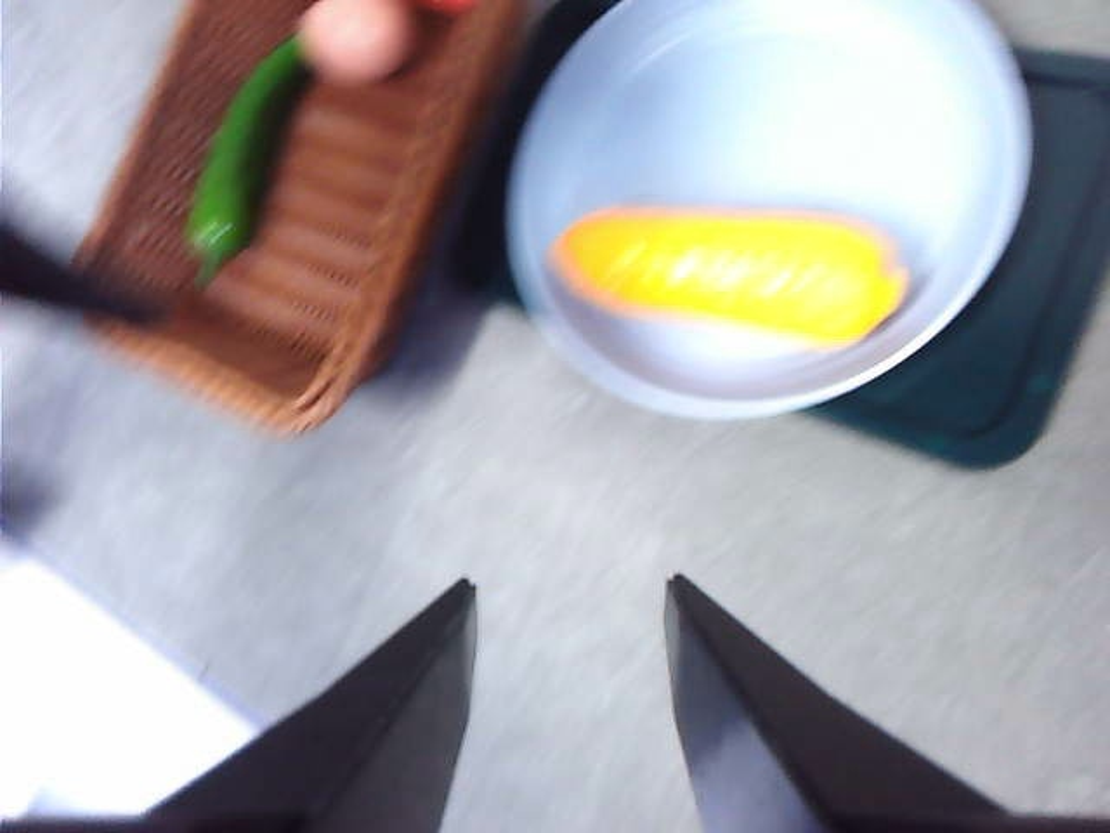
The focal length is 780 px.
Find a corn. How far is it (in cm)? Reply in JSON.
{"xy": [819, 278], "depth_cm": 28.1}
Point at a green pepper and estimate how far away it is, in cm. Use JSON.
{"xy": [233, 183], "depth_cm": 41.9}
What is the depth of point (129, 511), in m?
0.46
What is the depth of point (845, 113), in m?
0.33
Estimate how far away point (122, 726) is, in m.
0.43
